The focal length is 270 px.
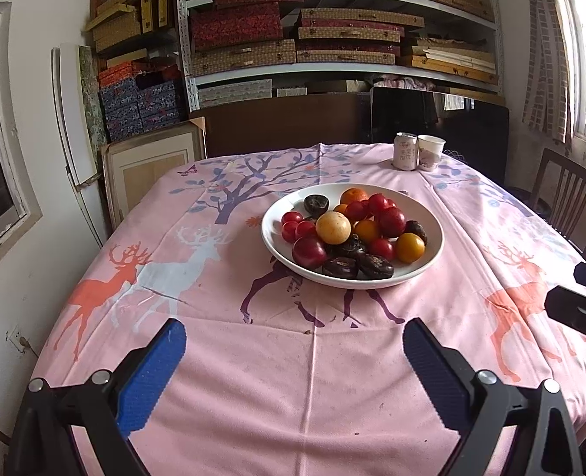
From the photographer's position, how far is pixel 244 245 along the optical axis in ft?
1.287

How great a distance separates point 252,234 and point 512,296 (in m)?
0.391

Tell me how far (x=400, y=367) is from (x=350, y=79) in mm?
1521

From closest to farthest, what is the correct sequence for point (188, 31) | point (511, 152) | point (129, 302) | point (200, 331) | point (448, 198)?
point (200, 331), point (129, 302), point (448, 198), point (188, 31), point (511, 152)

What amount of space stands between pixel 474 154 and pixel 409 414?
5.304 ft

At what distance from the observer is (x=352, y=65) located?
117.4cm

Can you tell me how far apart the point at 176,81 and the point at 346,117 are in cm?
96.1

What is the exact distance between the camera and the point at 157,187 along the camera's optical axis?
63.2cm

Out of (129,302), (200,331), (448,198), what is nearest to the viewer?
(200,331)

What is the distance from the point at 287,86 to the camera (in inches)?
52.03

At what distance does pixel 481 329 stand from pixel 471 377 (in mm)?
225

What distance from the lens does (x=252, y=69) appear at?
1.156 metres

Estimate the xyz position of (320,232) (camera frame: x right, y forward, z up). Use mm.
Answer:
(32, 313, 6)

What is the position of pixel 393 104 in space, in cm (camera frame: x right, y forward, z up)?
(51.1, 117.4, 68.8)

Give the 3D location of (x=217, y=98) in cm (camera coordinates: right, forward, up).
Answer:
(-40.3, 125.2, 74.9)

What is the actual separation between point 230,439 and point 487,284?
0.338 metres

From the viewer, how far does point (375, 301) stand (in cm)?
28.3

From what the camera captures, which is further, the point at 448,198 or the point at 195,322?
the point at 448,198

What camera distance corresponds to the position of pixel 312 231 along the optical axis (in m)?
0.336

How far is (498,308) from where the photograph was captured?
0.243 metres

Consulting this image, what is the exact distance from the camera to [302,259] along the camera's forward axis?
31.0cm

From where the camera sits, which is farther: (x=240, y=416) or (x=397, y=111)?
(x=397, y=111)
